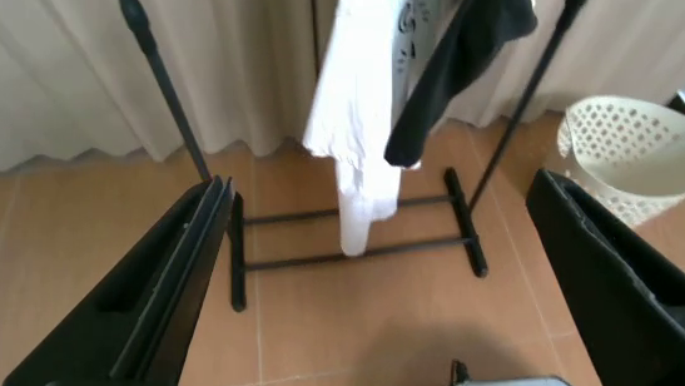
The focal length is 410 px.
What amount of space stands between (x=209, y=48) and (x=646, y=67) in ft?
4.95

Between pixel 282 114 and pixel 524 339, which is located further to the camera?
pixel 282 114

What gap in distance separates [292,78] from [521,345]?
3.490 ft

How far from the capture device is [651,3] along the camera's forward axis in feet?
3.98

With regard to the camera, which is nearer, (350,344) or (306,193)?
(350,344)

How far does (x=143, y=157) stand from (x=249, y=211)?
1.680 feet

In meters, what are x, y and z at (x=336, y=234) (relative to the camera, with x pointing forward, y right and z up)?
(1.389, -0.021, -0.143)

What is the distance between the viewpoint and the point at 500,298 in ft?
4.06

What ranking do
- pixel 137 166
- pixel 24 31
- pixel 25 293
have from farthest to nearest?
pixel 137 166 → pixel 25 293 → pixel 24 31

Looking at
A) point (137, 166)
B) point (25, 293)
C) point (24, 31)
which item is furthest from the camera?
point (137, 166)

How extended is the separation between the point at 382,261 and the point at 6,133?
1.26m

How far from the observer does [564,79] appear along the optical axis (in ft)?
4.75

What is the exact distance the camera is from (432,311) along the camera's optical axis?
4.022 feet

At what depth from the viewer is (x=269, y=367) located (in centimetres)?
115.0

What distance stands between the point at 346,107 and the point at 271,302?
85.0 cm

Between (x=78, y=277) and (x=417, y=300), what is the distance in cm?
109.3

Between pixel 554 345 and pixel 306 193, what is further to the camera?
pixel 306 193

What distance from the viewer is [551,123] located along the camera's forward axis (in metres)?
1.63

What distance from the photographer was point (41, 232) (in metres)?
1.41

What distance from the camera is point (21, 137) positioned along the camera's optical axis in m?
1.32

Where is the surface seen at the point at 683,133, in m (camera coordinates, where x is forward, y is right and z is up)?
(1.216, 1.041, 0.182)

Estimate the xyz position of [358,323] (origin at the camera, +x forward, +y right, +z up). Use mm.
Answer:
(1213, 49, -393)

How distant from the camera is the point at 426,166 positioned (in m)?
1.53
